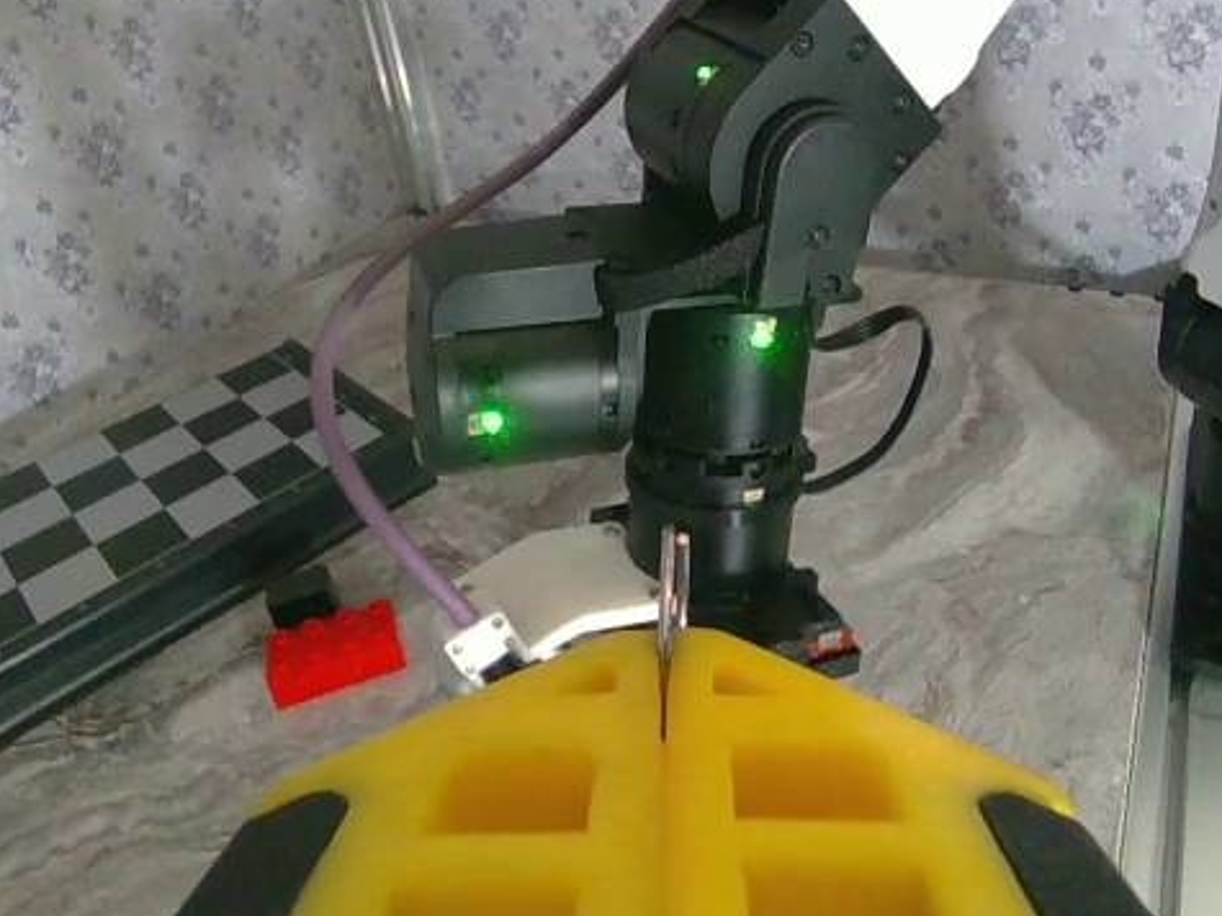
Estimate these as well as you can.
- If I poke the red block seen at (351, 647) on its left side, will it slide toward the centre of the photo?
- yes
- Compared with the spot now at the image centre, does the chessboard seen at (1, 600) slip out of the picture earlier or later when the camera turns left?
- later
